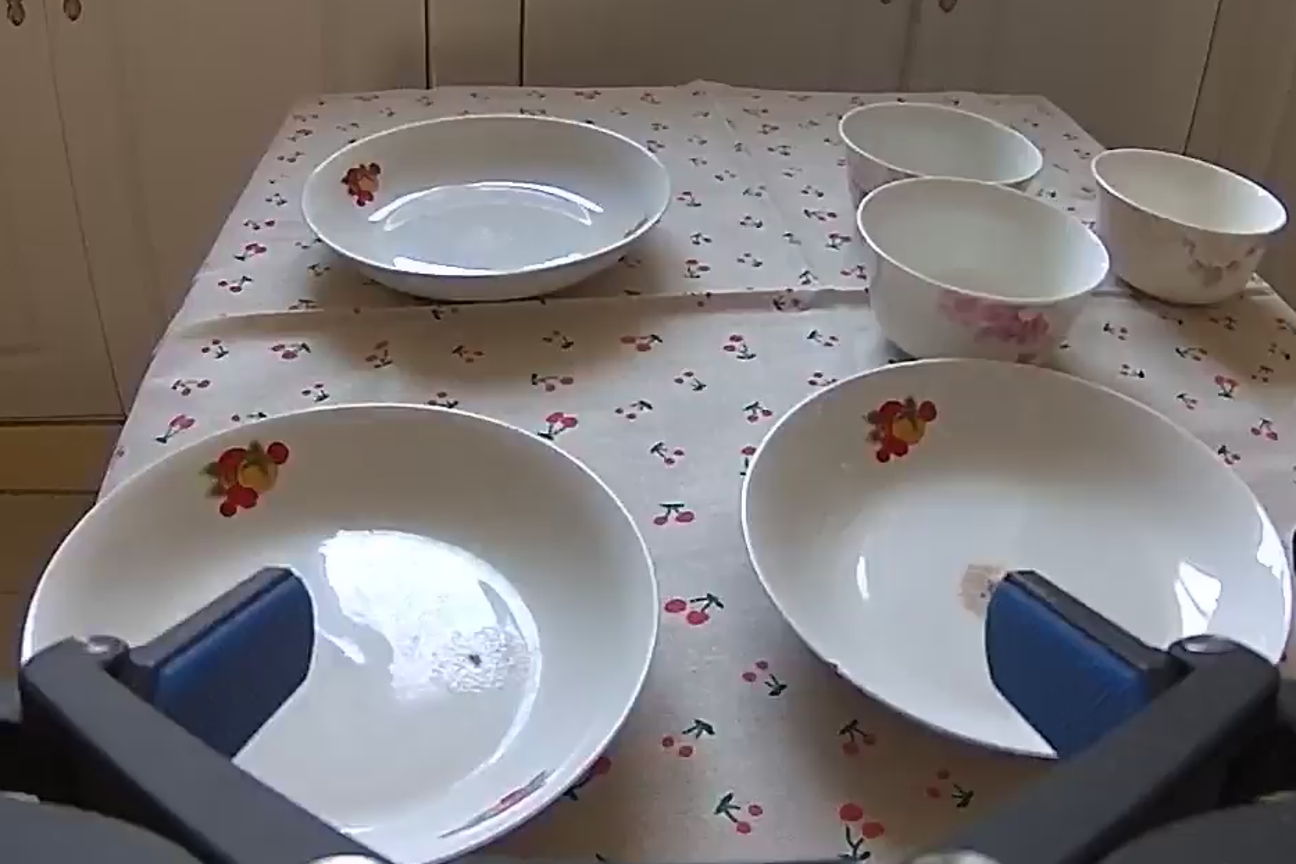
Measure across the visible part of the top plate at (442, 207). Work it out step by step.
Real size ≈ 17.7 cm
Edges: (306, 215), (669, 201)
Size in the image = √((669 − 306)² + (215 − 201)²) = 363 px
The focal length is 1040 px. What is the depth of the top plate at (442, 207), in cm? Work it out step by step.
Distance = focal length × real size / size in the image = 1040 × 17.7 / 363 = 50.7 cm
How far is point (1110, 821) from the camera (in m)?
0.06
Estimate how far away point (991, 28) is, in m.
0.97
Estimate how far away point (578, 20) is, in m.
0.92
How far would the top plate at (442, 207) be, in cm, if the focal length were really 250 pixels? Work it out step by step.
Distance = focal length × real size / size in the image = 250 × 17.7 / 363 = 12.2 cm
